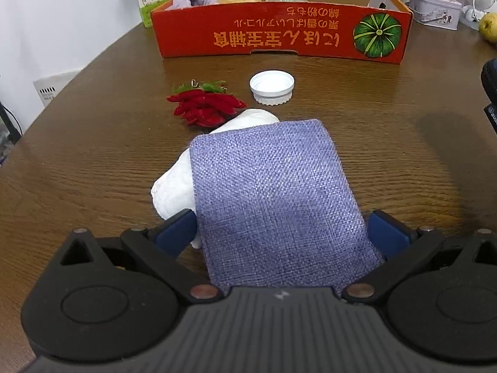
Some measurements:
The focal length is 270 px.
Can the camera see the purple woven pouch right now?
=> yes
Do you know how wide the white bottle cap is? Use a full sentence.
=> The estimated width of the white bottle cap is 1.6 inches.
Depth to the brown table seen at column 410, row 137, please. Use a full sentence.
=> The brown table seen at column 410, row 137 lies at roughly 8.3 inches from the camera.
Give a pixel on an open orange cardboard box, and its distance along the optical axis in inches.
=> column 281, row 33, 11.7 inches
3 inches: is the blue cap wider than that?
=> I can't see the blue cap here.
